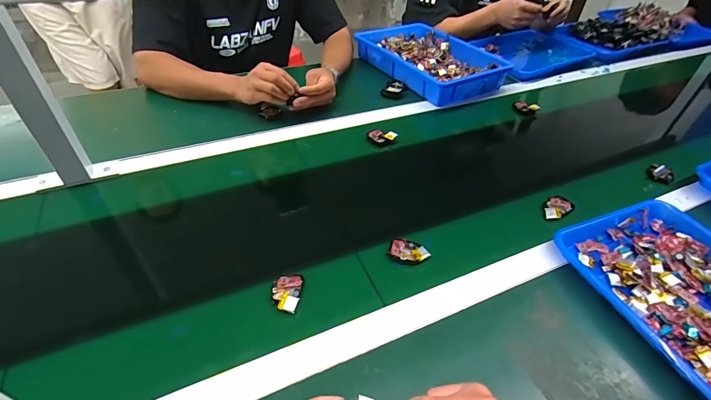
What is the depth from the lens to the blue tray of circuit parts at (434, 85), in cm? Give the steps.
Edge pixels: (356, 32), (492, 92)
Real size across the view ≈ 40.3 cm
Size in pixels = sqrt((492 - 356)^2 + (92 - 32)^2) = 149 px
Focal length ≈ 360 px
Depth = focal length * real size / size in pixels = 360 * 40.3 / 149 = 97.4 cm
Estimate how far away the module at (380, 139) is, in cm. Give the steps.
Edge pixels: (366, 133), (396, 139)
Real size across the view ≈ 6.1 cm
Size in pixels = sqrt((396 - 366)^2 + (139 - 133)^2) = 31 px
Depth = focal length * real size / size in pixels = 360 * 6.1 / 31 = 70.8 cm
